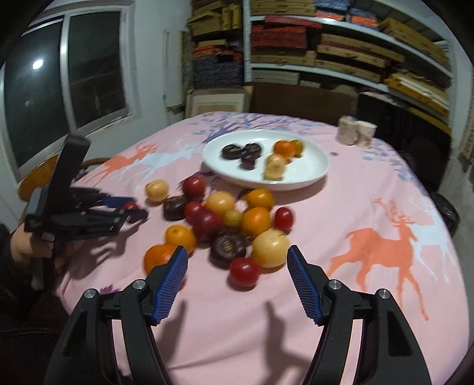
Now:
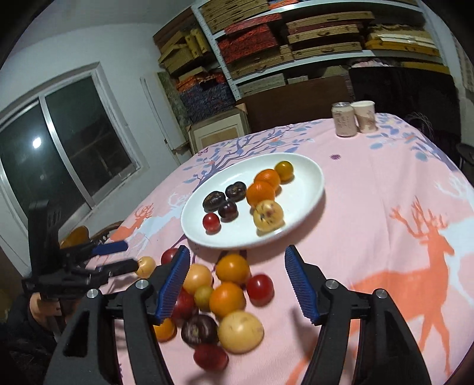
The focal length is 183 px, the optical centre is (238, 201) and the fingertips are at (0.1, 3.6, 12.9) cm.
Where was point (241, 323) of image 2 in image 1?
[277, 239]
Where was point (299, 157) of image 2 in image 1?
[309, 143]
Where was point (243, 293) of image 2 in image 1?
[269, 221]
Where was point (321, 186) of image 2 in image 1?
[327, 168]
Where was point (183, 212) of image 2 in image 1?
[204, 152]
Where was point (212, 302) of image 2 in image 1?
[245, 223]
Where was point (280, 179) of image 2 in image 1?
[294, 152]
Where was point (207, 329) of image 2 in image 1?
[240, 246]
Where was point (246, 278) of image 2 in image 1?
[270, 211]
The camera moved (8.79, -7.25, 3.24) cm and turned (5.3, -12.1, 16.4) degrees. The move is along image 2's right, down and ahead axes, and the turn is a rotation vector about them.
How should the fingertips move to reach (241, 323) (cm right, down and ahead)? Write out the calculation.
Same point in image 1: (277, 239)
Lens distortion: noticeable, but triangulation still works here
Corrected for the turn = (277, 239) rotated by (-5.3, 12.1, -16.4) degrees = (334, 241)
Shift in x = 334 - 241 = 93 px
Pixels from centre = 334 - 238 = 96 px
Depth = (focal length * move right - pixels from centre * move ahead) / shift = (183 * 8.79 - 96 * 3.24) / 93 = (1608.57 - 311.04) / 93 = 1297.53 / 93 = 14.0 cm
Right of the camera ≈ 0.3 cm
Down from the camera ≈ 11.1 cm
From the fingertips = (right, down, depth) - fingertips = (0.3, 11.1, 14.0) - (0.1, 3.6, 12.9) = (0.2, 7.5, 1.1) cm
Between the fingers? no
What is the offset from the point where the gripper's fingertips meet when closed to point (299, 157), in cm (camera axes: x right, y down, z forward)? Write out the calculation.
Same point in image 1: (309, 143)
Lens distortion: too large to triangulate
Depth by eye ≈ 33.3 cm
Right of the camera ≈ 11.8 cm
Down from the camera ≈ -8.7 cm
From the fingertips = (right, down, depth) - fingertips = (11.8, -8.7, 33.3) - (0.1, 3.6, 12.9) = (11.7, -12.3, 20.4) cm
Between the fingers? no
